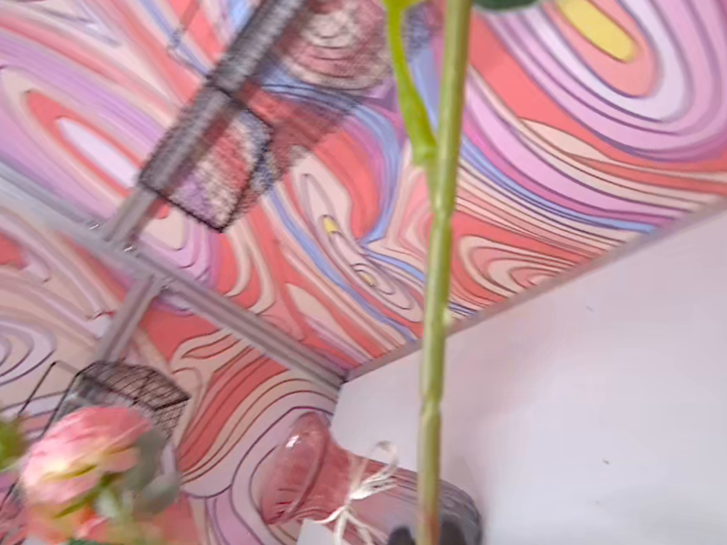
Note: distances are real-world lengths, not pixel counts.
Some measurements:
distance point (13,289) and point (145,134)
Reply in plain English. I get 0.298 metres.
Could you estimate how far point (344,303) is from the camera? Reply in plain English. Roughly 0.930 metres from the viewpoint.
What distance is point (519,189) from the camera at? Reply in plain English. Around 0.657 metres.
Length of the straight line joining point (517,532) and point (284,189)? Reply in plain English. I'd say 0.483 metres.
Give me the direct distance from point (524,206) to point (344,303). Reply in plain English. approx 0.360 metres
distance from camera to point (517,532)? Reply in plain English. Estimated at 0.574 metres.
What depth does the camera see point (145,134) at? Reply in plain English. 0.778 metres.
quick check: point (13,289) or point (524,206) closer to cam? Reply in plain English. I'd say point (524,206).
